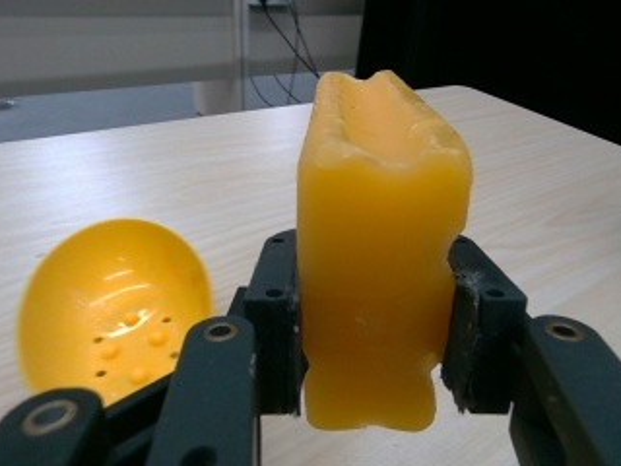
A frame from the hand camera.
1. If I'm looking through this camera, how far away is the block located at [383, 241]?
0.077 m
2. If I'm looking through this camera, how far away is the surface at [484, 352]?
0.076 m
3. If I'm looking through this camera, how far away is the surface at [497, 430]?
0.206 m
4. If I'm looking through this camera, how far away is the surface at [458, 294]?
0.082 m
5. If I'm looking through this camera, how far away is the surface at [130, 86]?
1.386 m
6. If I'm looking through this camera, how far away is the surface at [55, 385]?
0.163 m
